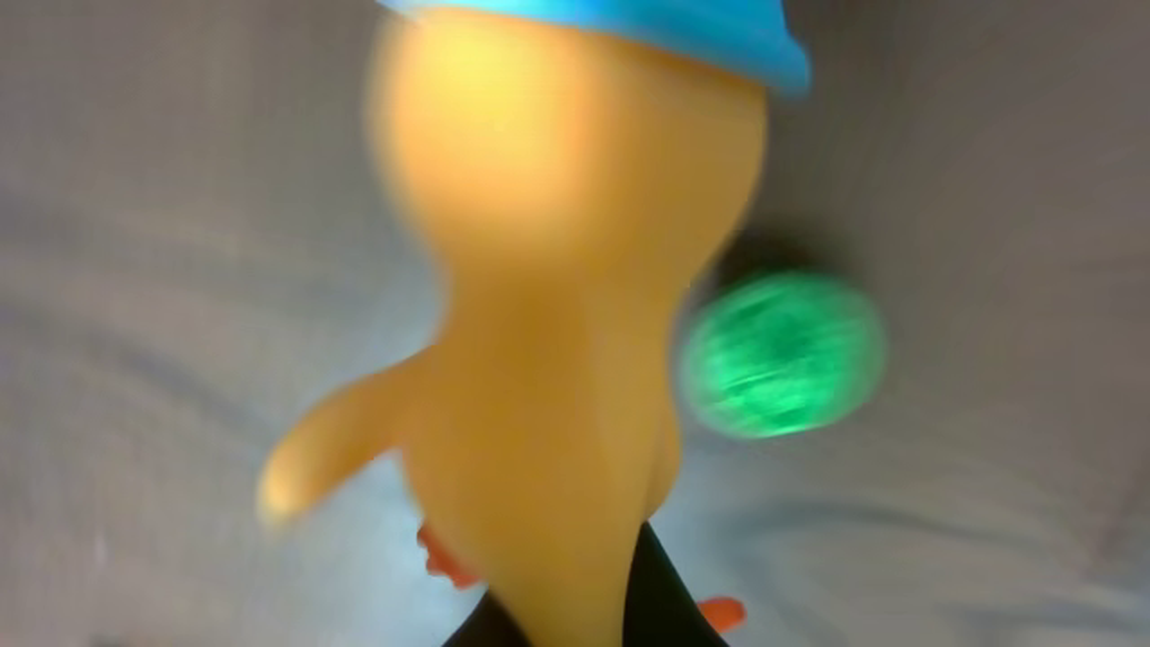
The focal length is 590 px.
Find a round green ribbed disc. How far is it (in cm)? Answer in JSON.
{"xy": [784, 340], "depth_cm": 19.3}
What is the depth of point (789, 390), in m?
0.195
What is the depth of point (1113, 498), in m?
0.229
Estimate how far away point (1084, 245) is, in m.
0.207
